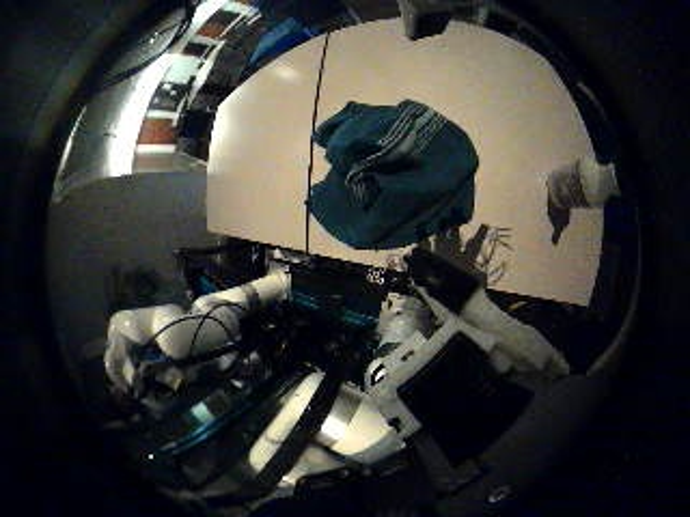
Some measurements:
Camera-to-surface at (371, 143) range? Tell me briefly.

I'd estimate 198 mm.

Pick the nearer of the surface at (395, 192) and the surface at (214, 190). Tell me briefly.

I'd say the surface at (395, 192).

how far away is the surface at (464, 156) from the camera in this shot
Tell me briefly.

205 mm, roughly.

